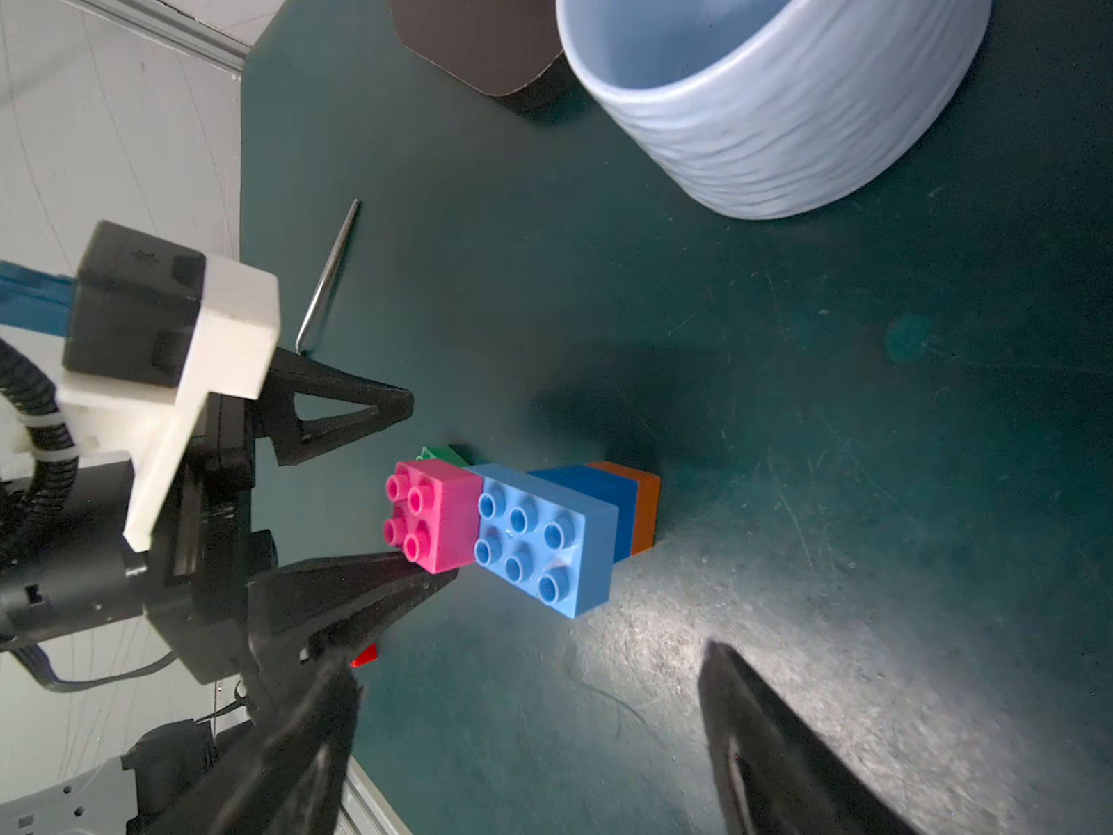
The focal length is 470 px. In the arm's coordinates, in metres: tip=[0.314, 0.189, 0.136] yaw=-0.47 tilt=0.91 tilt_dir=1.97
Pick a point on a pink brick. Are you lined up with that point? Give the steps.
Pink brick: pixel (433, 491)
Where the gripper would land if lowered straight down: (741, 567)
Gap right in the image ≈ -0.070 m
Gap up in the image ≈ 0.028 m
Image right, in the arm's axes = (cos(yaw), sin(yaw)) = (cos(-0.47), sin(-0.47)) = (0.892, -0.453)
Image up, in the arm's axes = (-sin(yaw), cos(yaw)) = (0.453, 0.892)
Move = gap right × image right + gap up × image up = -0.070 × (0.892, -0.453) + 0.028 × (0.453, 0.892) = (-0.050, 0.057) m
Goal = tip + move = (0.314, 0.189) + (-0.050, 0.057) = (0.264, 0.246) m
Distance to move = √((-0.050)² + 0.057²) = 0.076 m
Lined up (within 0.02 m)? 0.076 ≥ 0.02, so no
